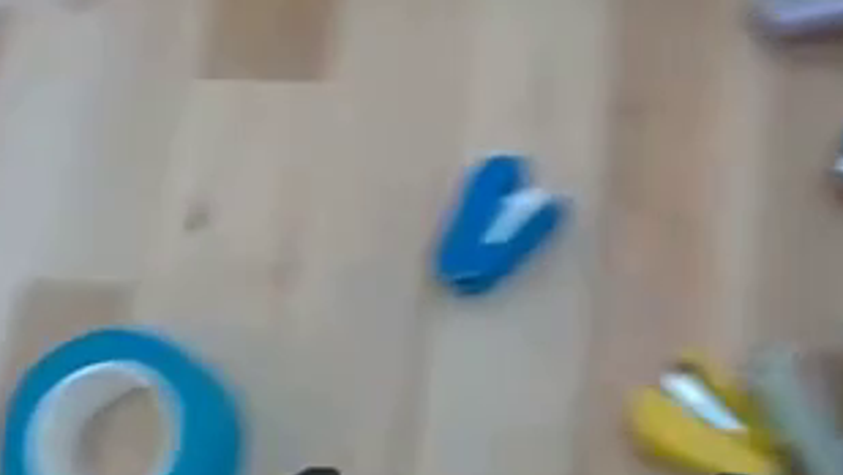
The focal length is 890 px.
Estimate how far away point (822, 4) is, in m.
0.25
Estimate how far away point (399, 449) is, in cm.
25.0
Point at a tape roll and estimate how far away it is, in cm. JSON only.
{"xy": [118, 364], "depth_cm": 24.5}
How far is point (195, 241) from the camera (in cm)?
27.7
